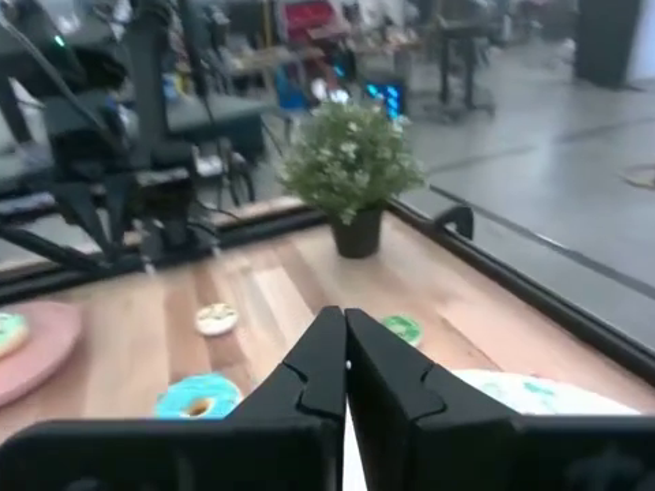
I need the approach-axis distance from the fingertips to the tiny teal donut at (204, 397). Measure in inches. No need to be exact. Answer in JSON. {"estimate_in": 9}
How should the TCP move vertically in its camera image, up or down, to point straight at the tiny teal donut at (204, 397)? Answer in JSON. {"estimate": "down"}
Please report the left/right offset of the tiny teal donut at (204, 397) from the gripper. Measure in inches. No need to be exact. Answer in JSON. Use signs: + is left. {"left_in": 4}
